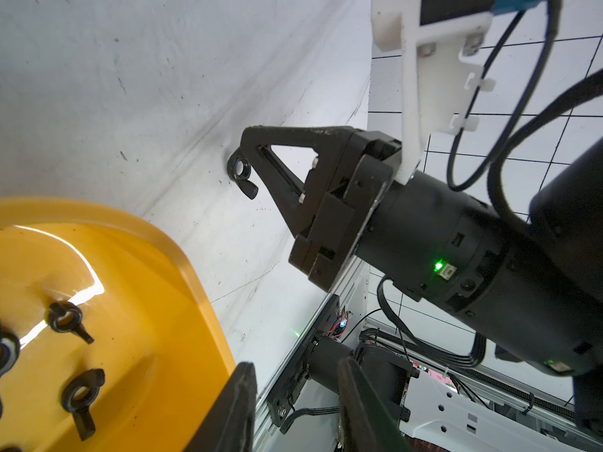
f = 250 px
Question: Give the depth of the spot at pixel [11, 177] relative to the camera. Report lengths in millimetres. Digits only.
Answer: 92

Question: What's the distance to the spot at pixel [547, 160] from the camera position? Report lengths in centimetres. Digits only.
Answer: 37.4

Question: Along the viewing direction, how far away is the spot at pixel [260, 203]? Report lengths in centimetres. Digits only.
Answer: 23.2

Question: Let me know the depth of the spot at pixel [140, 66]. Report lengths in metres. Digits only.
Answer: 0.123

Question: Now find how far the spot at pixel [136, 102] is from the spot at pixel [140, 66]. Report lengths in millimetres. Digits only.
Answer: 17

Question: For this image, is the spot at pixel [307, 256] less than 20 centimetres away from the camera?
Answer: yes

